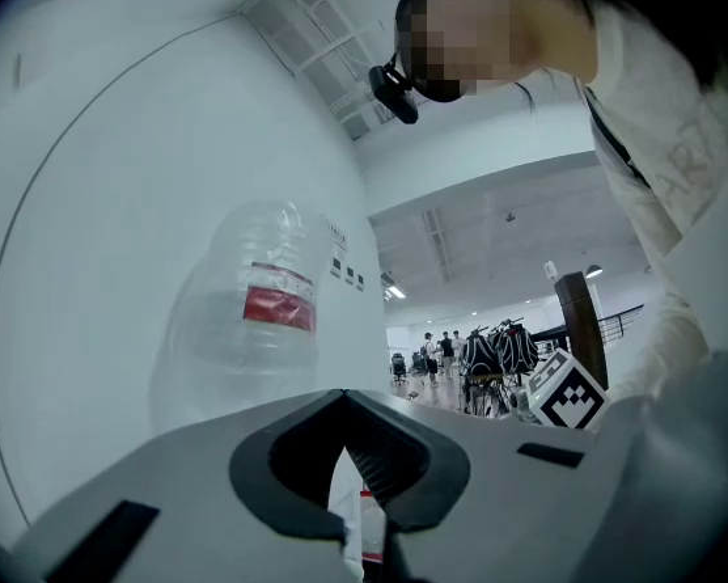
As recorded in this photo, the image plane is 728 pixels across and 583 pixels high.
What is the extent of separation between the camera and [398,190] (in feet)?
5.734

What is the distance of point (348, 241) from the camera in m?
1.231

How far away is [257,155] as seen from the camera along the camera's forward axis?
0.608 meters

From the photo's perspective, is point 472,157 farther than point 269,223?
Yes

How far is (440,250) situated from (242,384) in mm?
4378

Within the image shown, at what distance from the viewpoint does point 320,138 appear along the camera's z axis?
113.1 cm

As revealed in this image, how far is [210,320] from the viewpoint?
0.286 metres

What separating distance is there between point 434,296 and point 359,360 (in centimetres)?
478.9

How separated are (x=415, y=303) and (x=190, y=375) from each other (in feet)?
18.041

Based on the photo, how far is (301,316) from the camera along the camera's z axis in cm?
35.8

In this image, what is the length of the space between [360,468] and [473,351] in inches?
101.94

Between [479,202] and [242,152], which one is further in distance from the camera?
[479,202]

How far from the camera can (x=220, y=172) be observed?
0.462 m

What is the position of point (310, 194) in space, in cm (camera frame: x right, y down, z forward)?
(-26.3, -49.4, 91.7)

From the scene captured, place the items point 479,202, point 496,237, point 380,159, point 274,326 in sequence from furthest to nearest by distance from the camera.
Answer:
point 496,237 > point 479,202 > point 380,159 > point 274,326

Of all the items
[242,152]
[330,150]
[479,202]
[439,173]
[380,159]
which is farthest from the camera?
[479,202]

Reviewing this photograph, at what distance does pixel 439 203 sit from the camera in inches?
67.82

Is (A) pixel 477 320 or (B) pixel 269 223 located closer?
(B) pixel 269 223

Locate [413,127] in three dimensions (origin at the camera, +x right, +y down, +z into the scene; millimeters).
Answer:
(578, -1821, 1813)

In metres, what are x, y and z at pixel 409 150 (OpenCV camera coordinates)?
(0.491, -1.469, 1.786)

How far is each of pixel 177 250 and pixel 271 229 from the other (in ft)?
0.805

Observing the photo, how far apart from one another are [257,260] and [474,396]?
393.2cm

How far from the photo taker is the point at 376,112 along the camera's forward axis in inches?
70.08
